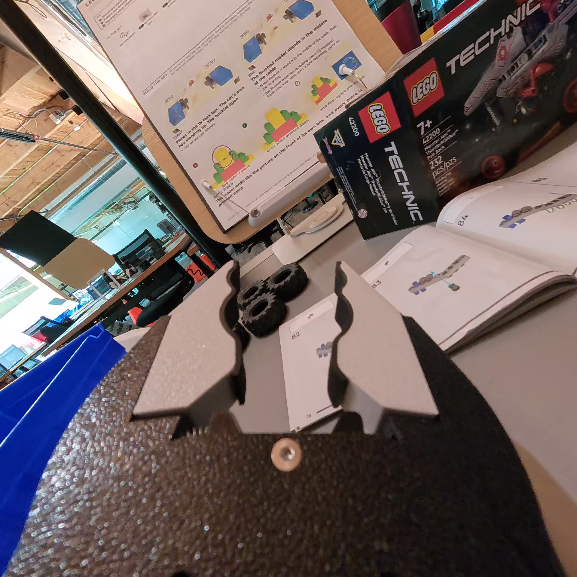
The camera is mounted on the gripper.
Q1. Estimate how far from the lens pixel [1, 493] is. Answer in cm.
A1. 17.1 centimeters

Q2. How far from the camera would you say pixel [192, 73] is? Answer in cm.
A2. 33.4 centimeters

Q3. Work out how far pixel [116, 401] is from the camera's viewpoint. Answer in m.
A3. 0.064 meters

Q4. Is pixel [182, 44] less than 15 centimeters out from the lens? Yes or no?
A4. No

